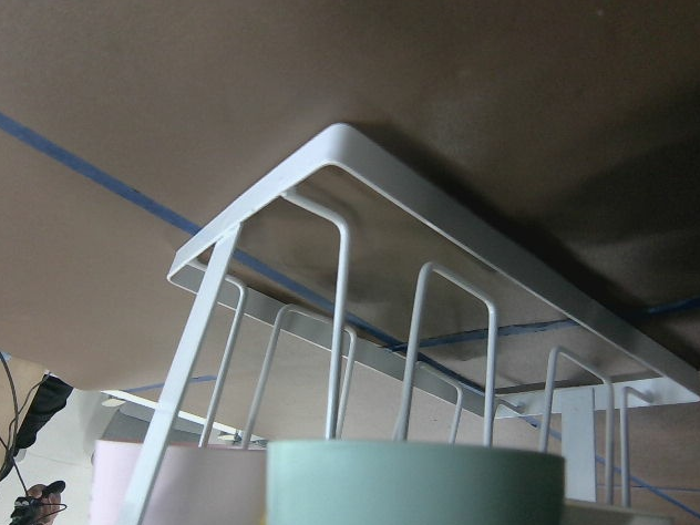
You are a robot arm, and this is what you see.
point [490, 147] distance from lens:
0.15 metres
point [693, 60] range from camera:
0.11 metres
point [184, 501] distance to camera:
0.19 metres
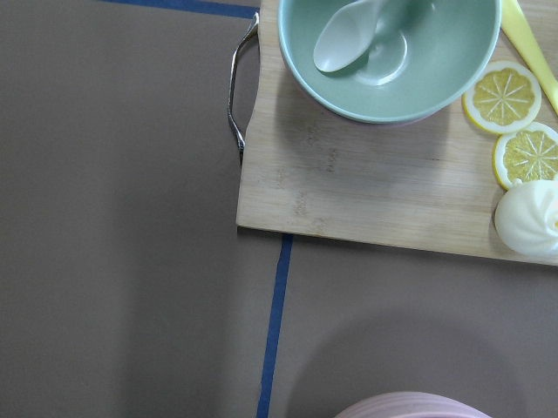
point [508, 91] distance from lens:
0.32 metres
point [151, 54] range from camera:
0.34 metres
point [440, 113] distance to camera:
0.33 metres
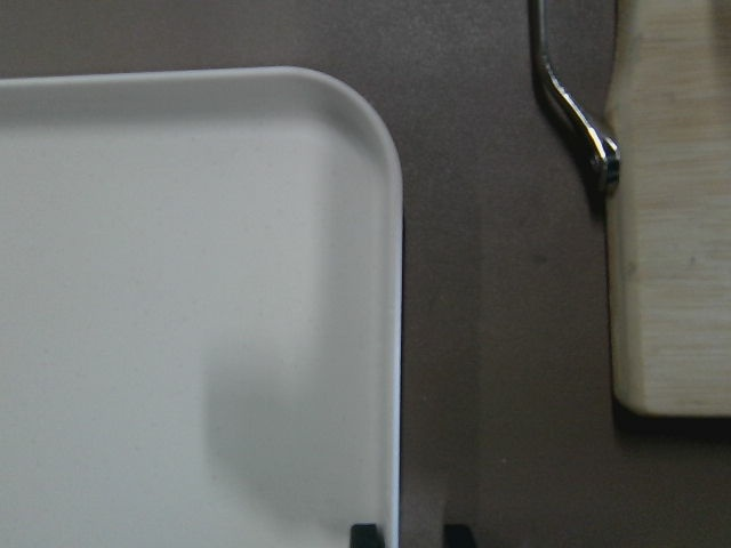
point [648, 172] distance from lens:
0.13 metres
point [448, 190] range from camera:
0.15 metres
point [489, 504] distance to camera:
0.14 metres
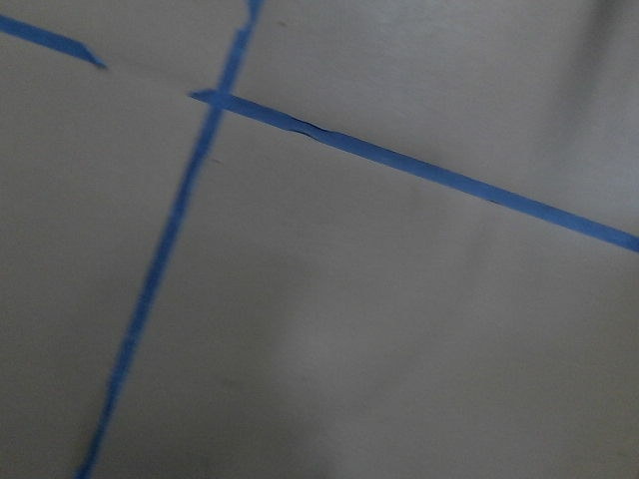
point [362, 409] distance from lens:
0.30 metres
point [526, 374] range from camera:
0.30 metres
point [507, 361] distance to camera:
0.30 metres
